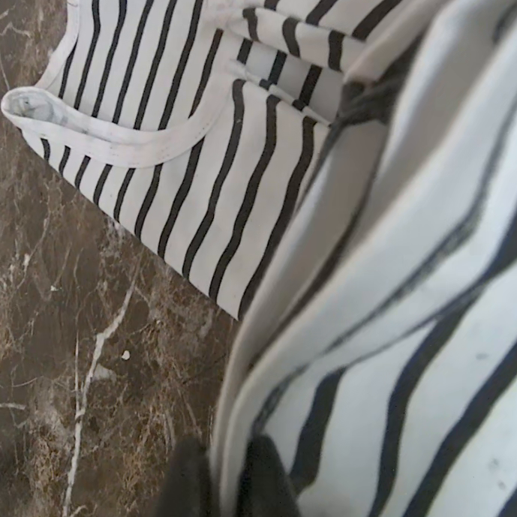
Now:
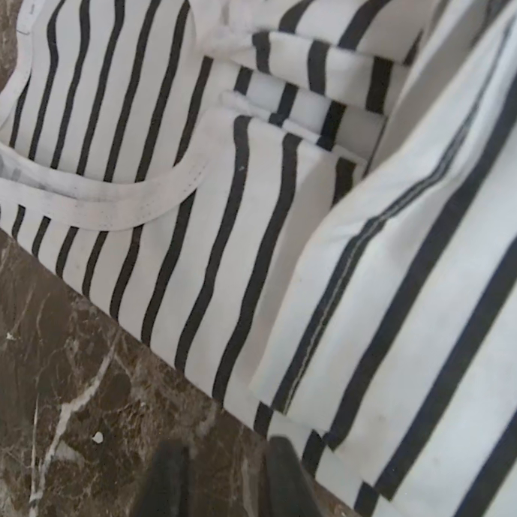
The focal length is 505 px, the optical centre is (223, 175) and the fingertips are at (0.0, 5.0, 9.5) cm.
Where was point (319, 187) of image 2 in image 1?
[292, 137]
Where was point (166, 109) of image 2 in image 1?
[185, 72]
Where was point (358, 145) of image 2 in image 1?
[323, 108]
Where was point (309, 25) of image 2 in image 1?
[286, 4]
